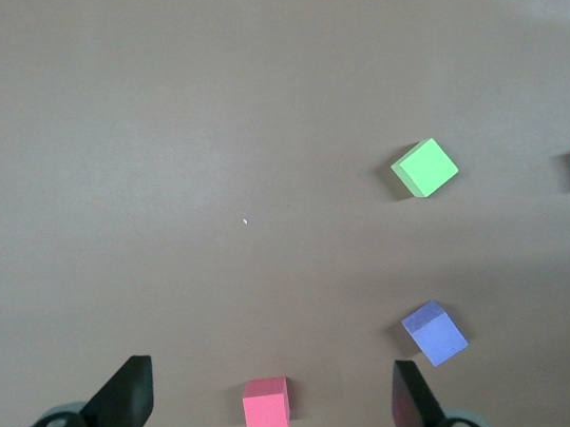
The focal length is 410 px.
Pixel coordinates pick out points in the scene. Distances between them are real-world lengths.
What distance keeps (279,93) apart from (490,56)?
32.5cm

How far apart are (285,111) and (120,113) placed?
0.821ft

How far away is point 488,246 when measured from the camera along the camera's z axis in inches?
24.54

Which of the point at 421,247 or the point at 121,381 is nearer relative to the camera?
the point at 121,381

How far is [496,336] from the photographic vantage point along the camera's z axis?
627 mm

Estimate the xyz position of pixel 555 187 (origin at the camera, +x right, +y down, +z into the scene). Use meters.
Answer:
(0.420, -0.041, 0.617)

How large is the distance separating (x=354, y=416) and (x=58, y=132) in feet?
2.100

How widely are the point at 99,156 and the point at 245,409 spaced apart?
43.8cm

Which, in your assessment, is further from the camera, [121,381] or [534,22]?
[534,22]

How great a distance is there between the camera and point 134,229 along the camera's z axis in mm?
638

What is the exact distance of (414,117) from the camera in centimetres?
62.0

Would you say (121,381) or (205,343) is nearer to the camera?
(121,381)

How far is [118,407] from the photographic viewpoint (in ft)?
0.407

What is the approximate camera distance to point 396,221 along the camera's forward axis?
2.055 ft

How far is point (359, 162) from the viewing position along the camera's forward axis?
2.050 feet

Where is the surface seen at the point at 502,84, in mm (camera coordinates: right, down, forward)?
(332, -196, 614)

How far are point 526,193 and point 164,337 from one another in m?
0.608

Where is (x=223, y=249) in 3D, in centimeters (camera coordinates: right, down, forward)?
(-9.5, 5.6, 63.5)

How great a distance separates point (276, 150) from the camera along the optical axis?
0.627 m

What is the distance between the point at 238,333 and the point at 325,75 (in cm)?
42.0

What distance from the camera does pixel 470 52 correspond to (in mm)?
614
